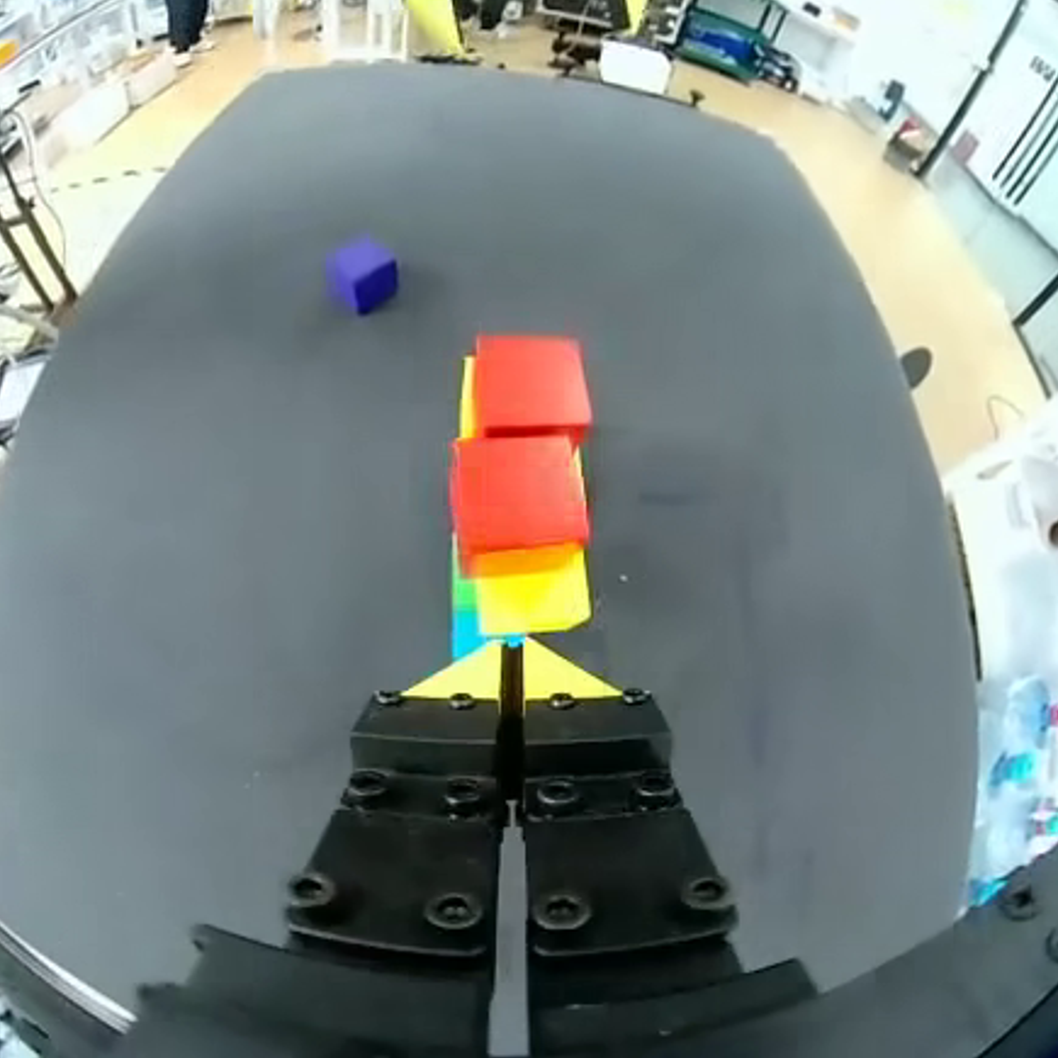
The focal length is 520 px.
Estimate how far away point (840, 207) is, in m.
2.023
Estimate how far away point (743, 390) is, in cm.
31.0
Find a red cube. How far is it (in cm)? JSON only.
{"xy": [529, 380], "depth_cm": 13.9}
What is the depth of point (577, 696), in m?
0.084
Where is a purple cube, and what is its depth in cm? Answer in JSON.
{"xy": [361, 271], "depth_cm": 26.5}
